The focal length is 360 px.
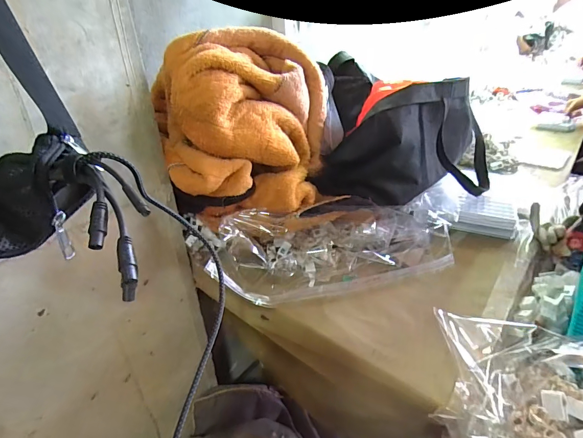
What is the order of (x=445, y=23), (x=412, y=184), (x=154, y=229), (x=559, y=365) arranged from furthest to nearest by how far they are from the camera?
(x=445, y=23) → (x=412, y=184) → (x=154, y=229) → (x=559, y=365)

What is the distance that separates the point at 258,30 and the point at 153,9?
0.824ft

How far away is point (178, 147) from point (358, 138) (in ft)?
0.98

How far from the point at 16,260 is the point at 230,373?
92.8 cm

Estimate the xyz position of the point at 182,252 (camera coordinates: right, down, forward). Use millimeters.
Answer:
(-195, 59, 632)

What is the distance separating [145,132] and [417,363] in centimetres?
48.3

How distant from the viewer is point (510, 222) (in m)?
0.66

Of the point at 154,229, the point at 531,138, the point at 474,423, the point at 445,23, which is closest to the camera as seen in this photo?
the point at 474,423

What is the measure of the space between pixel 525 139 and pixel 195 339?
1.10m

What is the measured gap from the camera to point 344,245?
628 mm

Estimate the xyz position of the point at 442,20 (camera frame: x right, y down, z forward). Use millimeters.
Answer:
(975, -1290, 2419)

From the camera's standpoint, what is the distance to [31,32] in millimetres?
382

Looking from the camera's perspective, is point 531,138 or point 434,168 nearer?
point 434,168

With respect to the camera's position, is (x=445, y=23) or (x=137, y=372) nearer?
(x=137, y=372)

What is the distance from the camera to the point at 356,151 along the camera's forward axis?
2.065 feet

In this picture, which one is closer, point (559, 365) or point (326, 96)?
point (559, 365)

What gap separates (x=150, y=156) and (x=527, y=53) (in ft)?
8.57

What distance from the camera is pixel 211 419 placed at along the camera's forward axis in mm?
753

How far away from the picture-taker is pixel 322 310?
53.3 cm

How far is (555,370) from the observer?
45.3cm

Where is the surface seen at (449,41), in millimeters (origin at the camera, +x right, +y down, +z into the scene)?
(1014, -1146, 2412)

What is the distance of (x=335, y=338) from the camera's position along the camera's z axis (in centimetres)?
48.9

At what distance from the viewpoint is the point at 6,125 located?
1.283ft
